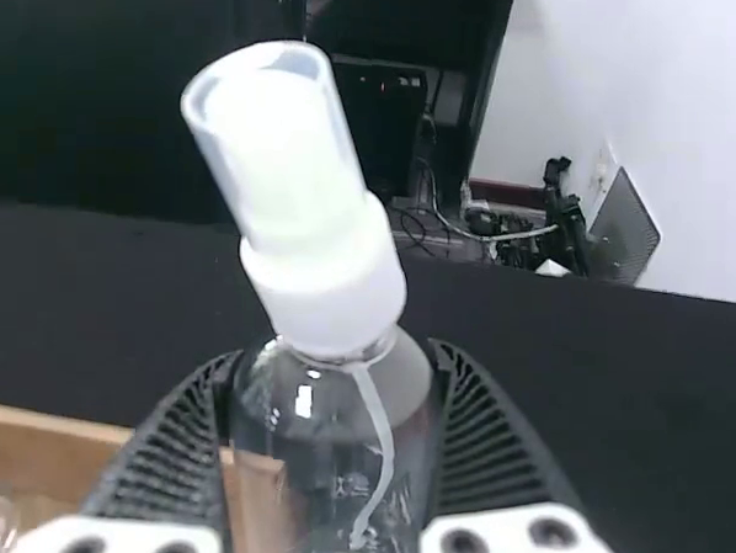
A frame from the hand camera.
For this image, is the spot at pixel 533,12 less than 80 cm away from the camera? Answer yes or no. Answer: no
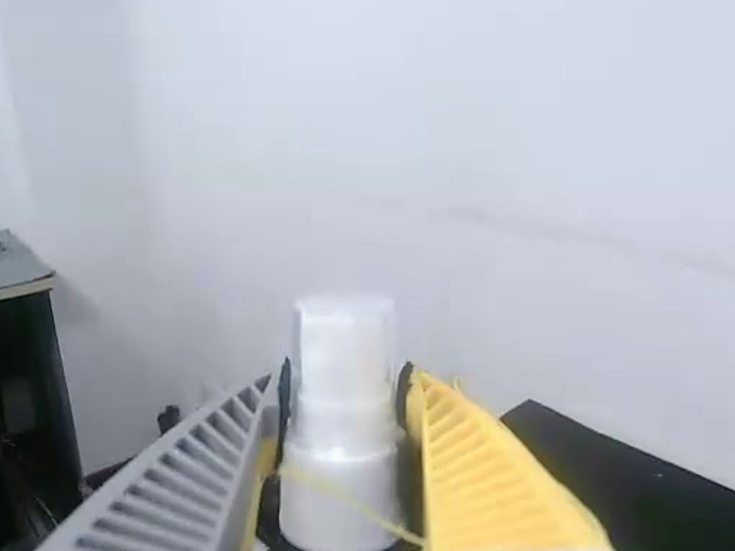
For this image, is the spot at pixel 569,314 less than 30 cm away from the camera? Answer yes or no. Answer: no
